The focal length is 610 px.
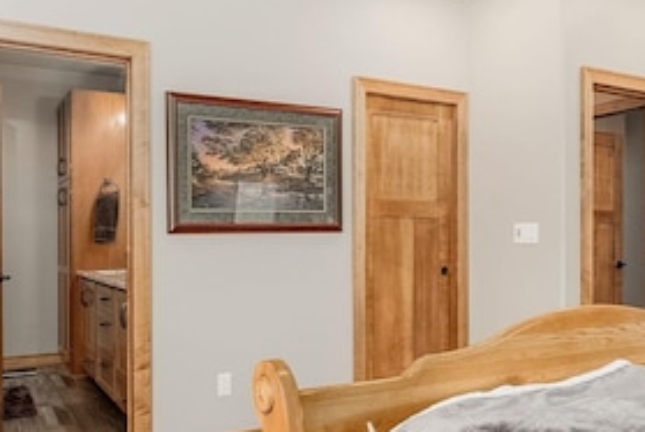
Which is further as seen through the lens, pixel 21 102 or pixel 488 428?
pixel 21 102

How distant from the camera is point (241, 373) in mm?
3185

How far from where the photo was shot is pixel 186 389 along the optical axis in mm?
3019

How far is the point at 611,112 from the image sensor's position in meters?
4.61

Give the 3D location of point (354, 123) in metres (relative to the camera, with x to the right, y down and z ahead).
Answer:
(0.17, -0.53, 3.61)

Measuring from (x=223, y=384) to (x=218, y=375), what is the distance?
55 mm

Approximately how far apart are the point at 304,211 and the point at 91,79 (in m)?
2.83

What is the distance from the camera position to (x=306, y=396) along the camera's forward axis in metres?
1.20

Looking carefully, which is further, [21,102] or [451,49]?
[21,102]

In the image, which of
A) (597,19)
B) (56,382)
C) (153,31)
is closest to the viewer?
(153,31)

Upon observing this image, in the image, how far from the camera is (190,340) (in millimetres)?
3055

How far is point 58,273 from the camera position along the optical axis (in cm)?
548

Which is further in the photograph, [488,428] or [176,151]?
[176,151]

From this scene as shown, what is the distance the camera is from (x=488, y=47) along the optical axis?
395 centimetres

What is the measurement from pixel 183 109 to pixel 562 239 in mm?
2128

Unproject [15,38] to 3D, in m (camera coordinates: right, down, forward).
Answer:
(-1.38, -0.79, 2.68)

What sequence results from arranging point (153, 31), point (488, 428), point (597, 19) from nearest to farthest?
point (488, 428)
point (153, 31)
point (597, 19)

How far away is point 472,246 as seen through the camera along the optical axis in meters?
3.96

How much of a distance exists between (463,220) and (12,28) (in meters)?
2.75

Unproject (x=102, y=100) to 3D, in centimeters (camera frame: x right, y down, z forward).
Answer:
(-180, -93, 491)

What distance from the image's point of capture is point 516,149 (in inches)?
146

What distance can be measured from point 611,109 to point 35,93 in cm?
474

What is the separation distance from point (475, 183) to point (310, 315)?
54.1 inches
